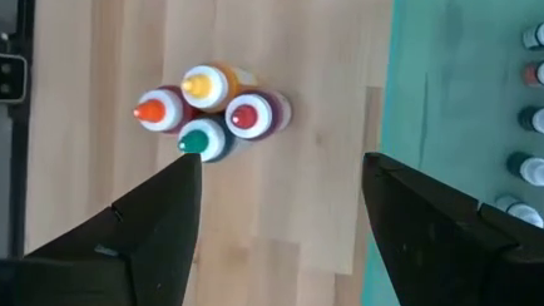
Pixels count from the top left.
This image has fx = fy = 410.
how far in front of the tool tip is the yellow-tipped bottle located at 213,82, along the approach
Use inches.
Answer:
5.8 in
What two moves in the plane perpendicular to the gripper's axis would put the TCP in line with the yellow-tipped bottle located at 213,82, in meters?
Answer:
left: 0.035 m; down: 0.020 m
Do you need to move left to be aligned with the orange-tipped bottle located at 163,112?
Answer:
yes
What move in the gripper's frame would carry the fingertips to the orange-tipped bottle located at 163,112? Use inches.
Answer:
left: 2.7 in; down: 1.6 in; forward: 5.8 in
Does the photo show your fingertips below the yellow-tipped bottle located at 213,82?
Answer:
yes
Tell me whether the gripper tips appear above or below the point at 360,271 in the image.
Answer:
above
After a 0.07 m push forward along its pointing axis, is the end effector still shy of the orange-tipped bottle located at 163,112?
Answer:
yes
